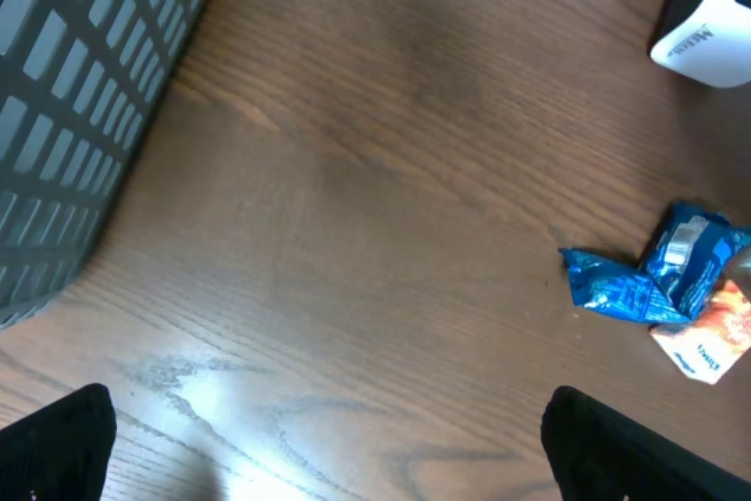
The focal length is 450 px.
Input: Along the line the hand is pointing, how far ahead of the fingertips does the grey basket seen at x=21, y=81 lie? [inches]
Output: 4.6
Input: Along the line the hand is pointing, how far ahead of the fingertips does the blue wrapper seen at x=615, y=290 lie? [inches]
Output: 9.2
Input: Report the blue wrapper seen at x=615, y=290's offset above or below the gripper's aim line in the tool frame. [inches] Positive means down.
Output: 4.3
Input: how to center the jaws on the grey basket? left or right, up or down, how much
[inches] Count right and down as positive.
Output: -4.7, -2.2
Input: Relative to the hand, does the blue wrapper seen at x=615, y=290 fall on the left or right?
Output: right
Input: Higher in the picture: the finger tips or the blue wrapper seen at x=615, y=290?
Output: the blue wrapper seen at x=615, y=290
